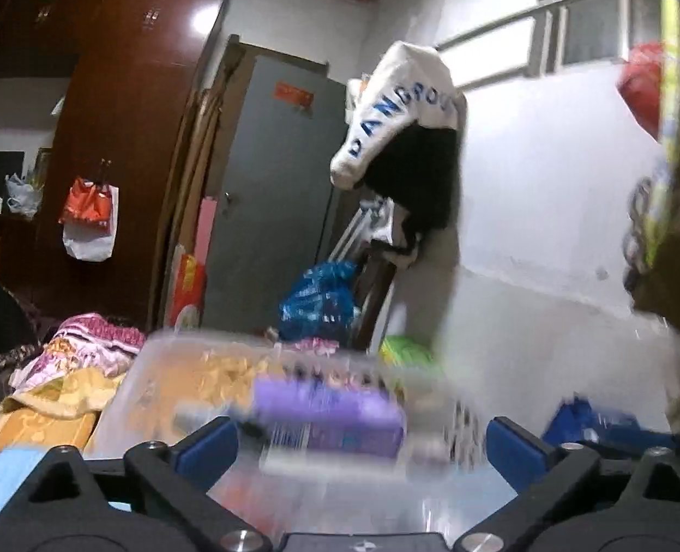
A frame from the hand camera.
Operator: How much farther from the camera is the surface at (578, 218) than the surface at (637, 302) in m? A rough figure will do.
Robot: 0.4
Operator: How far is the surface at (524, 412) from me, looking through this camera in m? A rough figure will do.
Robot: 1.0
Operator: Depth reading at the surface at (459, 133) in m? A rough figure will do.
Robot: 1.5
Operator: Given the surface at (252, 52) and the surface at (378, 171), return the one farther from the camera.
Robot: surface at (252, 52)
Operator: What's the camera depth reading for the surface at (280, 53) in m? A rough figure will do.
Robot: 2.7
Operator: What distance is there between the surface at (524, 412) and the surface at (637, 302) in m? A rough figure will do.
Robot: 0.5
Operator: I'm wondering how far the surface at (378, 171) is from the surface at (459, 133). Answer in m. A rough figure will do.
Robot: 0.4
